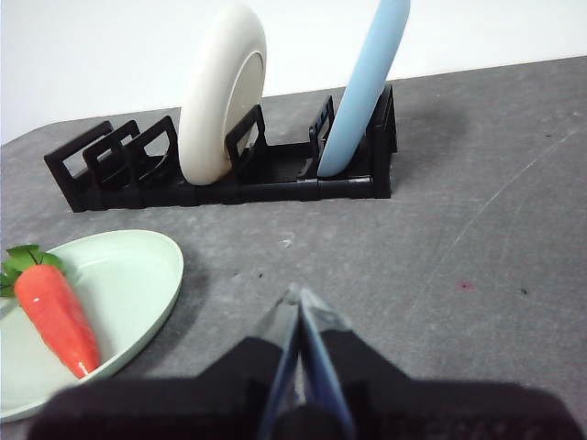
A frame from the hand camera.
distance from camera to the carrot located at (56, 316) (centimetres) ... 30.5
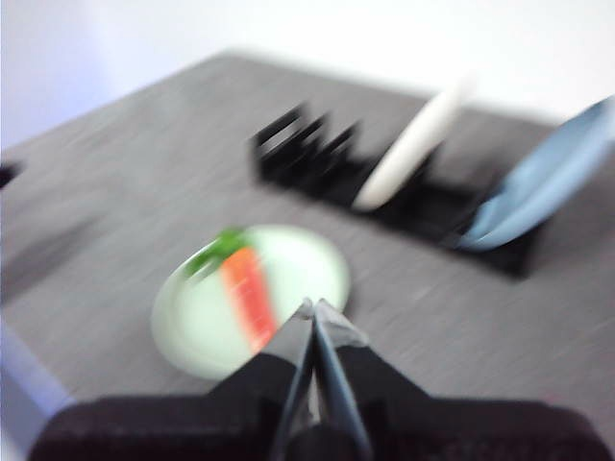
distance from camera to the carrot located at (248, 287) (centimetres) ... 46.4
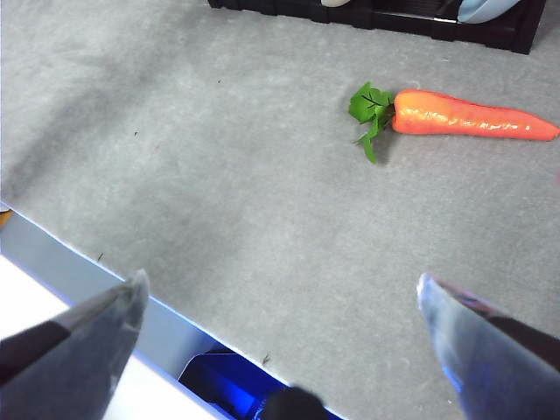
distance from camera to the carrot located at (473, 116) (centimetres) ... 34.9
